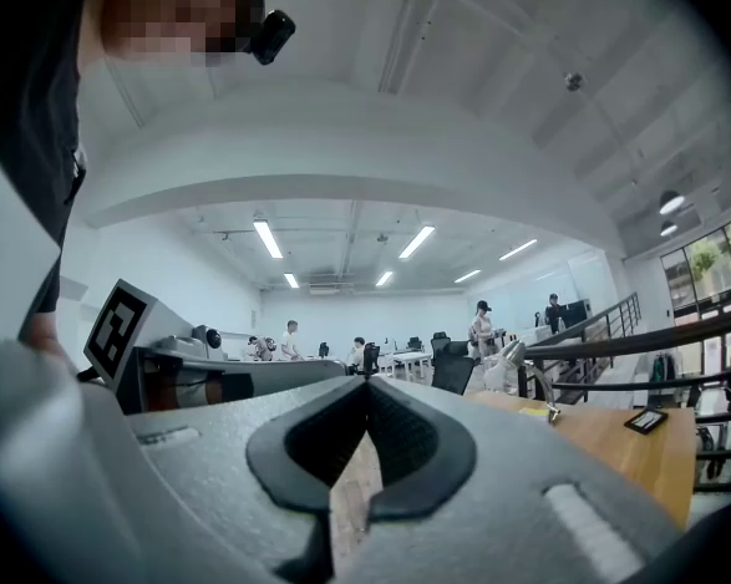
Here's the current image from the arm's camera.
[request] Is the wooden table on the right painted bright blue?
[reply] No, it's light brown.
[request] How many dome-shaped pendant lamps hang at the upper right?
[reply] There are two dome-shaped pendant lamps there.
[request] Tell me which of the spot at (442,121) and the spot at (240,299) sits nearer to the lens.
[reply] The spot at (442,121)
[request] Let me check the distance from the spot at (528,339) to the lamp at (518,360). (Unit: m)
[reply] 2.32 m
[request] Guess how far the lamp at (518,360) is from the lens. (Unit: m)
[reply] 0.35 m
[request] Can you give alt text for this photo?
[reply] A fisheye view past a gripper's dark jaws into a bright, white-walled workspace with people, desks and office chairs.
